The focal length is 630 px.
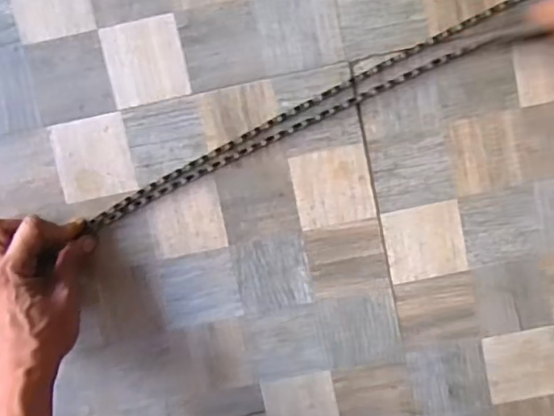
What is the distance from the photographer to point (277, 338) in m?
0.56

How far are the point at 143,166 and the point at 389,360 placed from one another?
0.918 ft

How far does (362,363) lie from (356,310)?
0.05 metres

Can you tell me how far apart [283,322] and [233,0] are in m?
0.28

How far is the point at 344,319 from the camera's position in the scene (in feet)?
1.84

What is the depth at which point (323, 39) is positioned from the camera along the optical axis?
0.52 meters

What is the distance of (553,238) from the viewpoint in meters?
0.55

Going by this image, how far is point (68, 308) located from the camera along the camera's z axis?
19.99 inches

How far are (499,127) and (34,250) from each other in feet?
1.31

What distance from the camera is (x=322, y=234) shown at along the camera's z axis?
550 millimetres

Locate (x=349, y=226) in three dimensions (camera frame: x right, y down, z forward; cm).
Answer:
(6.4, 1.7, 54.9)

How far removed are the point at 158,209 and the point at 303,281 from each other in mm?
142

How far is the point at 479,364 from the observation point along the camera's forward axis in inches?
22.38

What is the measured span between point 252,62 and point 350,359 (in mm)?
278

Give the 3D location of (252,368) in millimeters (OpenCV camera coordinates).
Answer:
(-22, 145, 570)

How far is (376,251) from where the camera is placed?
1.810 feet

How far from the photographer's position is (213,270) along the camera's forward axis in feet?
1.82

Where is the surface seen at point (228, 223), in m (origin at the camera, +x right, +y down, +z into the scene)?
(-0.042, 0.014, 0.547)
